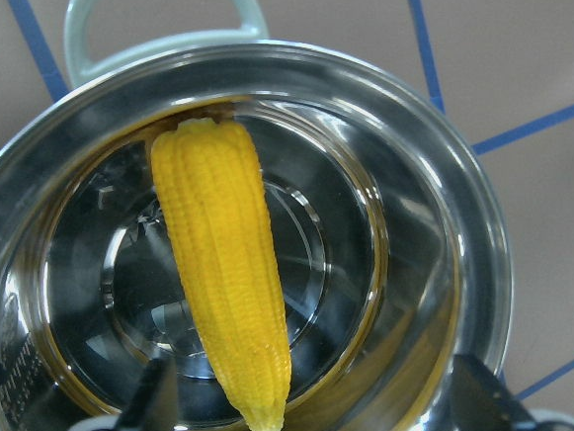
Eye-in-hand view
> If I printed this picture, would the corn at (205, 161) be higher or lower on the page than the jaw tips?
higher
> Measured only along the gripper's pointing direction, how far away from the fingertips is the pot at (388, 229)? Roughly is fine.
11 cm
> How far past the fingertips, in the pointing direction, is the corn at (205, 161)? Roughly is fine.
5 cm
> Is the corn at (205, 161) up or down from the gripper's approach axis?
up
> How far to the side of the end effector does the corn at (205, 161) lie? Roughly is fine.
left: 4 cm
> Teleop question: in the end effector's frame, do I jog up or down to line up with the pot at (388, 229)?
up
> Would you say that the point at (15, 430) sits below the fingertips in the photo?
yes
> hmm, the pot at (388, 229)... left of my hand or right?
right
